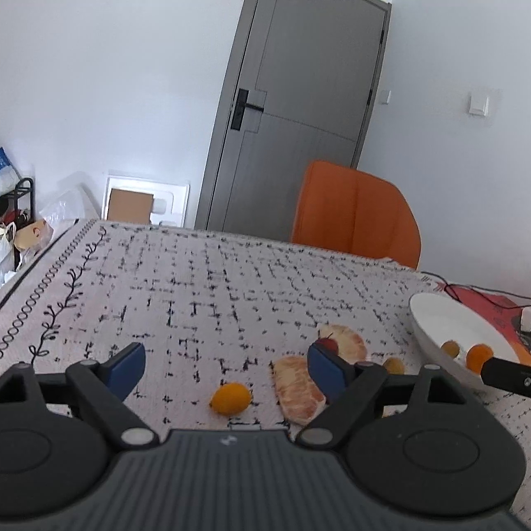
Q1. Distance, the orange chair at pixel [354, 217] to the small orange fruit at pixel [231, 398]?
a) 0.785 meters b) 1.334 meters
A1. a

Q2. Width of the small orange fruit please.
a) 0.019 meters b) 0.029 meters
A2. b

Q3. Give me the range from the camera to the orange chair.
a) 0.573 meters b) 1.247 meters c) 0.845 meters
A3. c

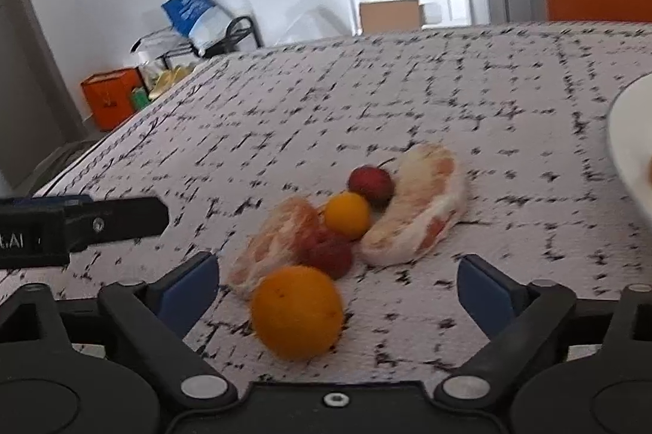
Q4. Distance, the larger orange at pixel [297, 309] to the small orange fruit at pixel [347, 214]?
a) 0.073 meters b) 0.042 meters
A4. a

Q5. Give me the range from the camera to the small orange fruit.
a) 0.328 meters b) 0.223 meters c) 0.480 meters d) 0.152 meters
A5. b

